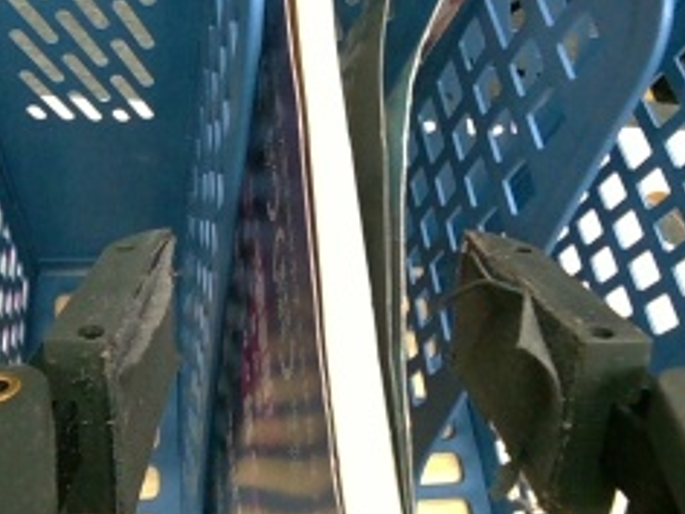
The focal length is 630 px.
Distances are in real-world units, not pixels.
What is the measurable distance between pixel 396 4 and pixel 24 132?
0.154 metres

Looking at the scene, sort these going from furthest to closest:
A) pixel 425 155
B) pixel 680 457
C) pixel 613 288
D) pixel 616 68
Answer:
pixel 613 288
pixel 425 155
pixel 616 68
pixel 680 457

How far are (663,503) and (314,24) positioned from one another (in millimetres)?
78

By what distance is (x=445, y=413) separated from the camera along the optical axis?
225 millimetres

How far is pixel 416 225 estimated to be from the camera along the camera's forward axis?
0.247 metres

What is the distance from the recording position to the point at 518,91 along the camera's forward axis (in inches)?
7.22

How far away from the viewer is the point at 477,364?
0.336ft

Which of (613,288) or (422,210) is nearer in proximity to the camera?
(422,210)

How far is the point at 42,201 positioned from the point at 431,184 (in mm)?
185

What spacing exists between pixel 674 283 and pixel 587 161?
0.110 meters

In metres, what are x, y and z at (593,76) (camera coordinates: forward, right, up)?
(0.153, 0.057, 0.042)

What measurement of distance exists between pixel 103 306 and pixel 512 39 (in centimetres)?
14.8

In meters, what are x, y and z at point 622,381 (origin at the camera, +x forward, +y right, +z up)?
(0.080, 0.033, -0.015)

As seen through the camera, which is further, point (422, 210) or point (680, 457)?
point (422, 210)

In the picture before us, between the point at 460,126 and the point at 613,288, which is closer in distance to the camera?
the point at 460,126

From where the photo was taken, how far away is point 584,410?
8.0cm

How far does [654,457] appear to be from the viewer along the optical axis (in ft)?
0.242

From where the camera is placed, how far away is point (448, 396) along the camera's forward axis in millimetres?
222

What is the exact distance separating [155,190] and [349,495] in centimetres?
24.8

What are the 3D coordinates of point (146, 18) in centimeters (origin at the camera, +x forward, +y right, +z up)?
(20.7, -6.7, 8.1)

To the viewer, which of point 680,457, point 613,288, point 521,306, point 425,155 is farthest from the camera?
point 613,288

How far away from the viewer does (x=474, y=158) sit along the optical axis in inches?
8.11

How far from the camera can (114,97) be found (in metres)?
0.236
